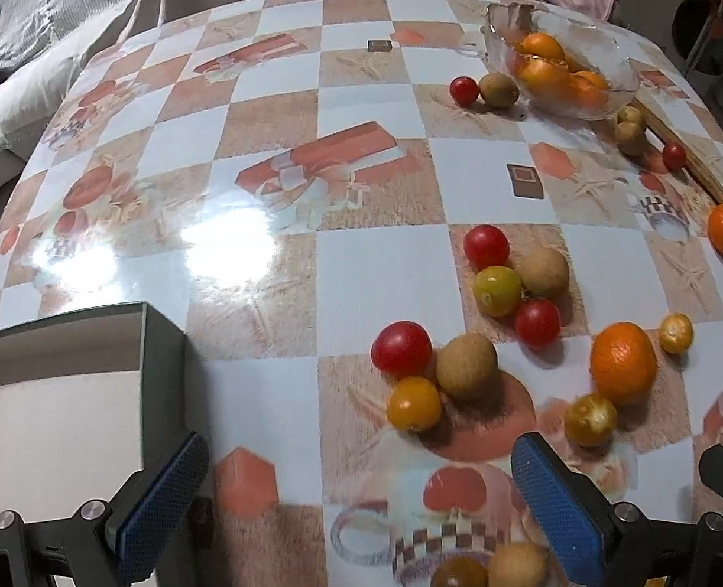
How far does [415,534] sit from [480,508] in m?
0.030

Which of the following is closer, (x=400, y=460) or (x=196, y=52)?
(x=400, y=460)

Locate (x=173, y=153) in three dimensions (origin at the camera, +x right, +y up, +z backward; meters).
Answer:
(-0.110, 0.085, -0.185)

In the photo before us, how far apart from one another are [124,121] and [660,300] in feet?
1.231

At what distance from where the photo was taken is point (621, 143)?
20.3 centimetres

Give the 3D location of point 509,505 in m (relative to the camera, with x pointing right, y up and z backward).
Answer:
(0.064, -0.090, -0.128)

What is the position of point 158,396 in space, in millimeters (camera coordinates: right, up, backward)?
(-76, -37, -117)

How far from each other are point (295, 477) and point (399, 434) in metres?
0.045

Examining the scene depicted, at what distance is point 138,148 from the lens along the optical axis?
0.187 m

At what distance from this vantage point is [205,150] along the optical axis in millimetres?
186

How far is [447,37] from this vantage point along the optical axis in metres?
0.254

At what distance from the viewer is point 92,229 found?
0.539 feet

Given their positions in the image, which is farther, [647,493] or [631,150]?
[631,150]

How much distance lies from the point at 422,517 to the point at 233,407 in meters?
0.090

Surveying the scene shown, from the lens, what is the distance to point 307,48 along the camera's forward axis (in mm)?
231

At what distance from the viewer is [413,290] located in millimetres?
162

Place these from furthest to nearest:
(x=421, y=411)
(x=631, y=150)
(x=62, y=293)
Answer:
(x=631, y=150) > (x=62, y=293) > (x=421, y=411)

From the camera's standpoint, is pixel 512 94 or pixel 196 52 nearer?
pixel 512 94

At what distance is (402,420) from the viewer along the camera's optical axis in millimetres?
128

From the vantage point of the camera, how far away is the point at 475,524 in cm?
12.5

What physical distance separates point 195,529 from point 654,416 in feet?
0.778

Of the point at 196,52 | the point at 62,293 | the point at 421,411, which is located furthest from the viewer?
the point at 196,52

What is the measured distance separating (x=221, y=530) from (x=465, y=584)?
9.9 centimetres
